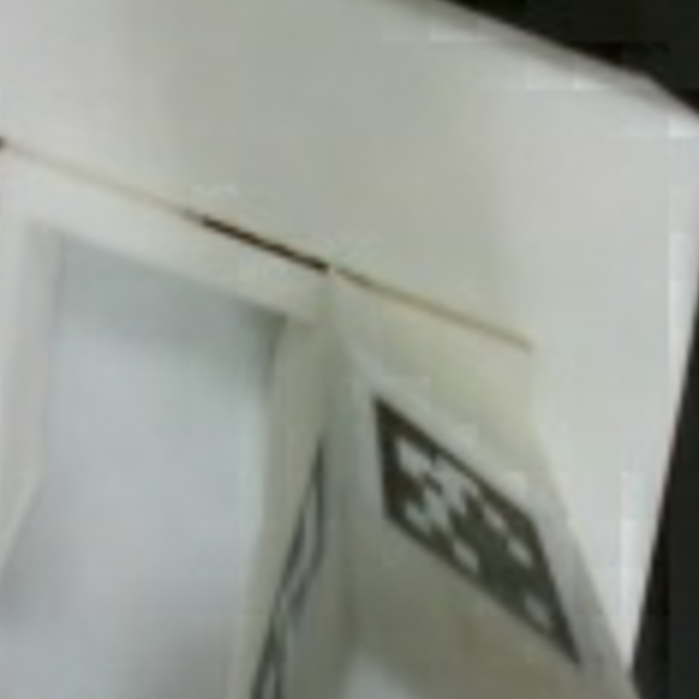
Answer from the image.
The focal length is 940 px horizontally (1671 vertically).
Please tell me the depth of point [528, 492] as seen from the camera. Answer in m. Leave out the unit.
0.110
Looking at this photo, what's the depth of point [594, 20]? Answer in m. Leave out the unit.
0.147
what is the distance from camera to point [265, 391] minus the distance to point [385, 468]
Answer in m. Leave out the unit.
0.062
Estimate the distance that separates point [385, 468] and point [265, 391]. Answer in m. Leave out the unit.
0.064
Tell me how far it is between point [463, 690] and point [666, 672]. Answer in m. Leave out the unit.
0.107
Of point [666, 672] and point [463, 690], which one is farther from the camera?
point [666, 672]
